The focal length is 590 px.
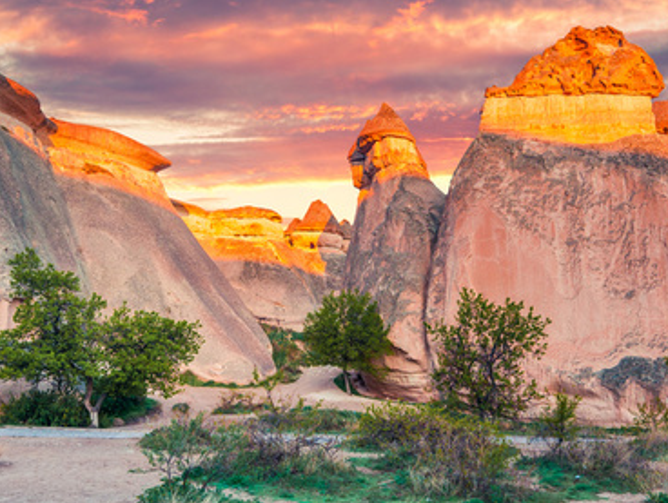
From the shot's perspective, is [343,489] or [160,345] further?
[160,345]

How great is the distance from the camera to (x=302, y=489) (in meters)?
8.26

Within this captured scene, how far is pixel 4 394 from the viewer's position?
51.8 ft

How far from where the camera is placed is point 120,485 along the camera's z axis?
7.99 meters

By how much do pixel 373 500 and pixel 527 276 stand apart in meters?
16.6

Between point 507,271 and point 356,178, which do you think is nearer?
point 507,271

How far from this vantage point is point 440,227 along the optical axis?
25399 mm

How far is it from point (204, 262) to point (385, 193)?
11.0 metres

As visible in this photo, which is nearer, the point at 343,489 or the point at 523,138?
the point at 343,489

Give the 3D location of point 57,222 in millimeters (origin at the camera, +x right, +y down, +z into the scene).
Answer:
(-11533, -1185, 24979)

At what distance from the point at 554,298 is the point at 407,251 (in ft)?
21.5

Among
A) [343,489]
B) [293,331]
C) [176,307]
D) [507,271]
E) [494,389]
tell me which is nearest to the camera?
[343,489]

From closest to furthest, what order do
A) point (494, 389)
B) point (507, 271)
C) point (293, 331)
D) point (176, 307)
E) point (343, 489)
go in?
1. point (343, 489)
2. point (494, 389)
3. point (507, 271)
4. point (176, 307)
5. point (293, 331)

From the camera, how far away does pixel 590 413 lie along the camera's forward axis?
1981 centimetres

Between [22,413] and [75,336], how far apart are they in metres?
2.35

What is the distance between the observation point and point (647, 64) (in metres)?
24.9

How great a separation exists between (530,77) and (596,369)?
12.8 meters

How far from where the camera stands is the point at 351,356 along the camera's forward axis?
23384 mm

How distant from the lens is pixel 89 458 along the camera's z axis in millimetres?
10056

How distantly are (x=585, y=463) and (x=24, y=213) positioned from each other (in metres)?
20.2

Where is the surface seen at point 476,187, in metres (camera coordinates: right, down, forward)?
(5.94, -2.60, 24.01)

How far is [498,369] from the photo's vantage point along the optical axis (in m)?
15.2

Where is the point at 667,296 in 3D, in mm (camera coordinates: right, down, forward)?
(12381, 1702, 21207)
